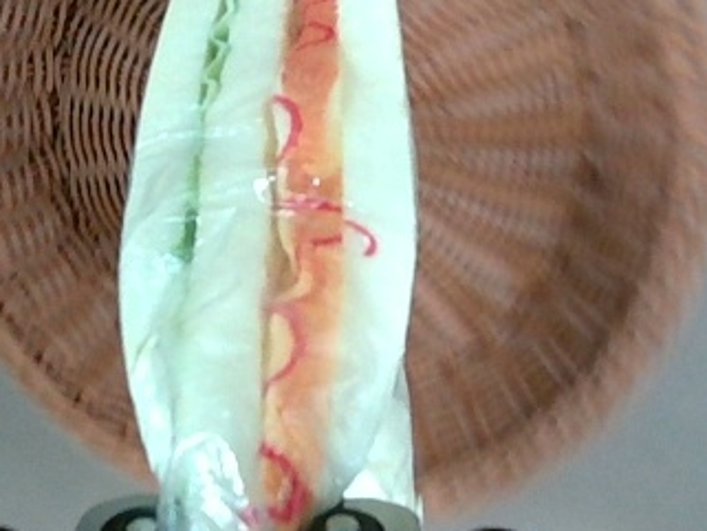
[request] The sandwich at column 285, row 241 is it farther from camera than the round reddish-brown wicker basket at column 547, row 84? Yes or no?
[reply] no
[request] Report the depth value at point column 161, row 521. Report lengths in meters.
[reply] 0.120 m
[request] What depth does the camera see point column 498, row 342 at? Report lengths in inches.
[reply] 13.5 in
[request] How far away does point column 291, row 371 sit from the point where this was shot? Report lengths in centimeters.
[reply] 12.8 cm
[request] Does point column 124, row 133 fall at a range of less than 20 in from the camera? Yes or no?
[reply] yes
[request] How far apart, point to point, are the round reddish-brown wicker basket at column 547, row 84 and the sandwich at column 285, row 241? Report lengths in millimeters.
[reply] 208 mm
